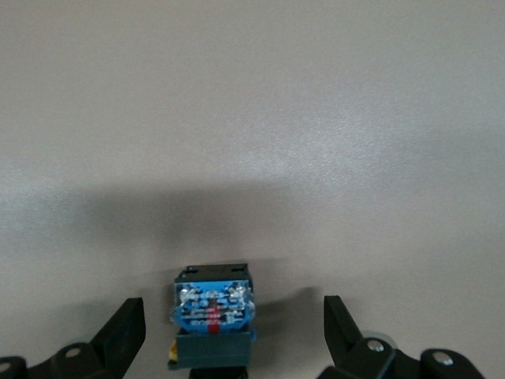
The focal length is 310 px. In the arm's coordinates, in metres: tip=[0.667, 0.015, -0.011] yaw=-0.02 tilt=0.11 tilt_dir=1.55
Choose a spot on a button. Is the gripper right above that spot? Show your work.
Button: pixel (213, 310)
Spot straight below the gripper: (234, 301)
Offset right in the picture ≈ -0.007 m
Offset up in the picture ≈ 0.008 m (measured in the arm's xy plane; from this camera angle, the point appears below the landing spot)
Picture right, in the arm's axes = (cos(yaw), sin(yaw)) = (cos(-0.02), sin(-0.02)) = (1.000, -0.020)
Picture up, in the arm's axes = (-sin(yaw), cos(yaw)) = (0.020, 1.000)
Move = offset right * picture right + offset up * picture up = -0.007 * (1.000, -0.020) + 0.008 * (0.020, 1.000) = (-0.007, 0.008) m
New position = tip + move = (0.667, 0.015) + (-0.007, 0.008) = (0.660, 0.023) m
Length of the move = sqrt((-0.007)^2 + 0.008^2) = 0.011 m
Lined up (within 0.02 m)? 0.011 < 0.02, so yes
